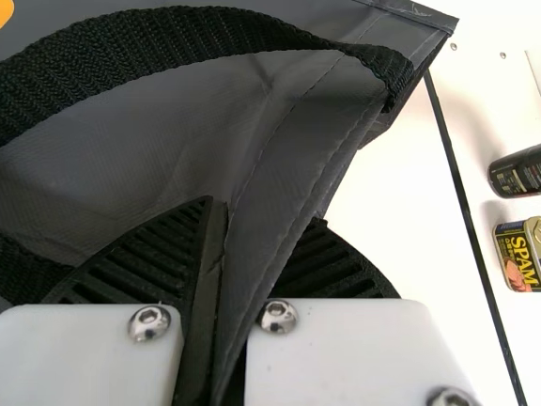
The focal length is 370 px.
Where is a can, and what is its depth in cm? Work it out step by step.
Position in the image: (525, 245)
Endpoints: (520, 221), (536, 291)
Size in pixels = √((536 − 520)² + (291 − 221)²) = 72 px
True size ≈ 9.1 cm
Distance from the camera = focal length × true size / size in pixels = 370 × 9.1 / 72 = 46.8 cm
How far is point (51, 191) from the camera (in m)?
0.183
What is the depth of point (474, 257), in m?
0.487
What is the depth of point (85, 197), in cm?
19.0
